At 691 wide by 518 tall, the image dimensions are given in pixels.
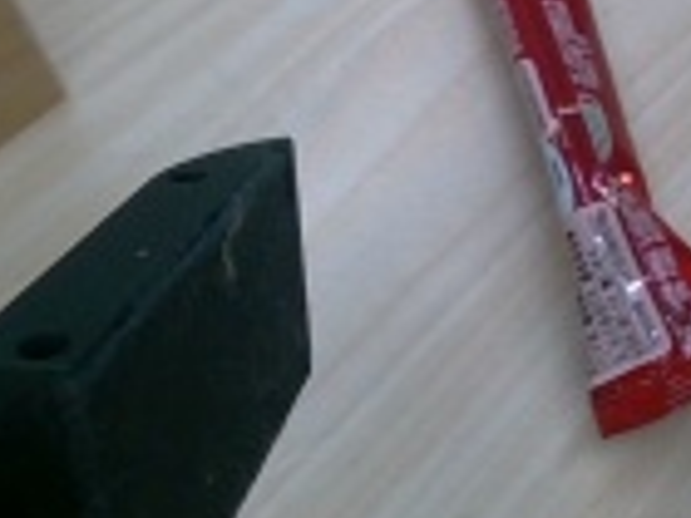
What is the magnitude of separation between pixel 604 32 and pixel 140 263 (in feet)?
0.455

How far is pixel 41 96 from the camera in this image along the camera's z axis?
19.8 cm

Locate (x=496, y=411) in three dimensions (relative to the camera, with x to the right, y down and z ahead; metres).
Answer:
(0.023, 0.023, 0.167)

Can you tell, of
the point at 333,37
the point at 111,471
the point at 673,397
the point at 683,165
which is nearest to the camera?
the point at 111,471

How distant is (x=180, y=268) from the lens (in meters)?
0.081

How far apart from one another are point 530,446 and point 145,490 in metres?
0.096

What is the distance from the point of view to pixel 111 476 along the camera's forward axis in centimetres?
7.3

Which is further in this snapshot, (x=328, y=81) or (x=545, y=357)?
(x=328, y=81)

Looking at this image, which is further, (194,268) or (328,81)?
(328,81)

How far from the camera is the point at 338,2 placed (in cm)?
20.7

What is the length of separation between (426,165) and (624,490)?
0.065 metres

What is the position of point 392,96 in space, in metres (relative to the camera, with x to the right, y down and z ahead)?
(0.009, -0.029, 0.196)

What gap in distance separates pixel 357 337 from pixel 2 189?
2.56 inches

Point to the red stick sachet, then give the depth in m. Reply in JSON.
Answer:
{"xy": [575, 86], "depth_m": 0.175}

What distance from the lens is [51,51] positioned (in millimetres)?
208

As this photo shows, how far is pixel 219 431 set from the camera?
0.087 m

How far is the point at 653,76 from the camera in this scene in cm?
19.2

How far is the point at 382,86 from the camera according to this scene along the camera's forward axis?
0.645ft
